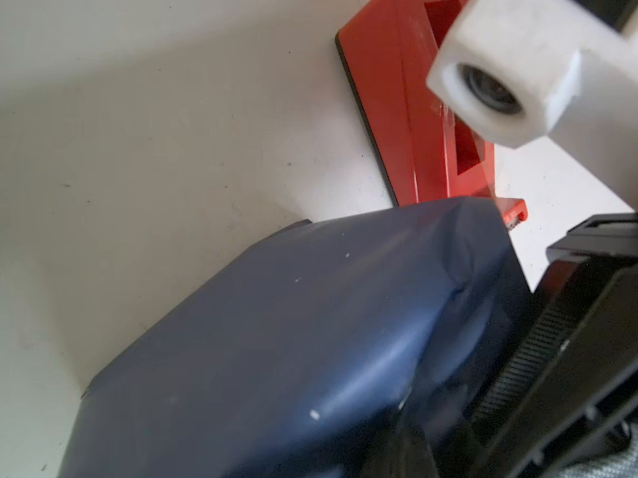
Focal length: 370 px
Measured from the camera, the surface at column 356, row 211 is 24.0cm away.
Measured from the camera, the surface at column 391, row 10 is 19.0cm away.
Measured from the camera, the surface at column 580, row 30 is 6.6cm away.
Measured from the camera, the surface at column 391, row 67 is 20.5cm away.
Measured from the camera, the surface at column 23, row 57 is 17.8cm away.
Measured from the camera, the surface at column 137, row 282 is 19.1cm away.
